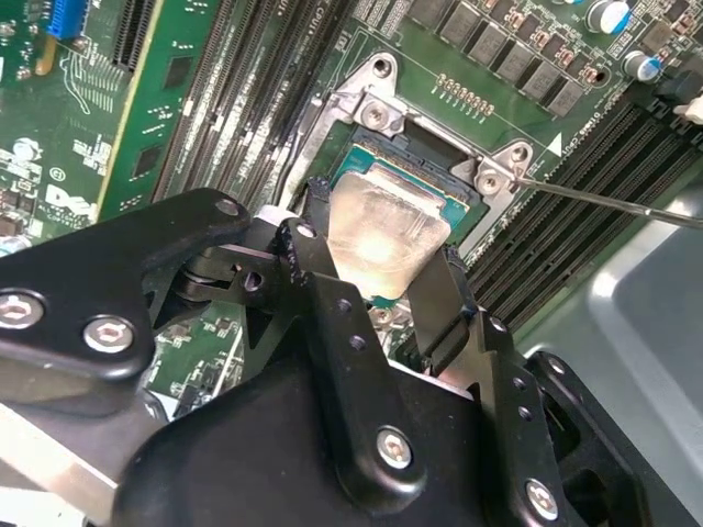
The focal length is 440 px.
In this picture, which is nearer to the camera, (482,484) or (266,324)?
(482,484)

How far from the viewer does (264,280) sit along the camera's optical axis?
0.11 metres

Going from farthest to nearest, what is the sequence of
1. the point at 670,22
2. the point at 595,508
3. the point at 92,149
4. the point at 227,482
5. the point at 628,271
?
the point at 628,271, the point at 92,149, the point at 670,22, the point at 595,508, the point at 227,482

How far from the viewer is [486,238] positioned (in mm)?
170

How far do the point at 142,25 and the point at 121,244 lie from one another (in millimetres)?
78

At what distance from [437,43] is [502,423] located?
0.11 m

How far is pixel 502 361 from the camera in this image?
0.328ft

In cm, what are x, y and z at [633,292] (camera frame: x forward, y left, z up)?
(16.6, -10.9, -1.2)

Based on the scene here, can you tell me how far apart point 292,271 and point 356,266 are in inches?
2.14

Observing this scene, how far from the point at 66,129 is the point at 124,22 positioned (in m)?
0.05

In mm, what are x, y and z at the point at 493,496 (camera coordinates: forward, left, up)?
(67, -23, -37)

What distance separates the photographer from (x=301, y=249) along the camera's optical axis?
4.13 inches

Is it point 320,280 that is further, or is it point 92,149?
point 92,149

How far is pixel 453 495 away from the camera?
67 millimetres

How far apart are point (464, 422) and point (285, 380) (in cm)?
3.7

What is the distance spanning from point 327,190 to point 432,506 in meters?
0.10

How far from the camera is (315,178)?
5.53 inches

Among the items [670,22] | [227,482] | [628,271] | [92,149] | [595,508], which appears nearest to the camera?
[227,482]

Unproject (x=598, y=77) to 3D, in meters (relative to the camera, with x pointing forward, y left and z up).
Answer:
(0.136, -0.078, 0.058)

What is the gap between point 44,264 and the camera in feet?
0.21

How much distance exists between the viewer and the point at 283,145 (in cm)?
14.8

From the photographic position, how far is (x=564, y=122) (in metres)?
0.14
